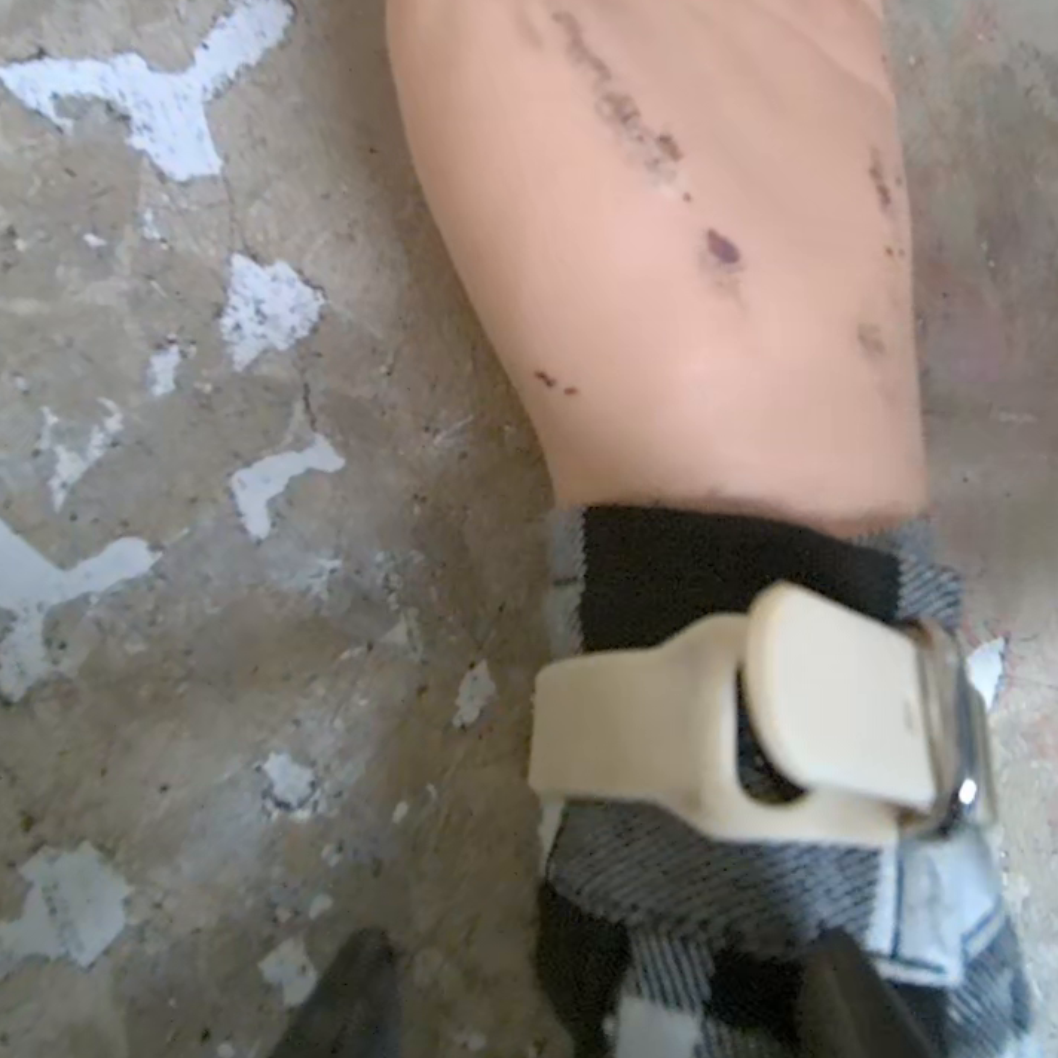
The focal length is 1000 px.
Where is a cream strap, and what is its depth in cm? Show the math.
Location: (861, 711)
Edge pixels: (534, 704), (980, 720)
Span in pixels = sqrt((980 - 534)**2 + (720 - 704)**2) = 446 px
Actual span ~ 5.0 cm
Distance from the camera = focal length * actual span / span in pixels = 1000 * 5.0 / 446 = 11.2 cm
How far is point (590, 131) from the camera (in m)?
0.117
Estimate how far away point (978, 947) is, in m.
0.104
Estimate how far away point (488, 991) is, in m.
0.138
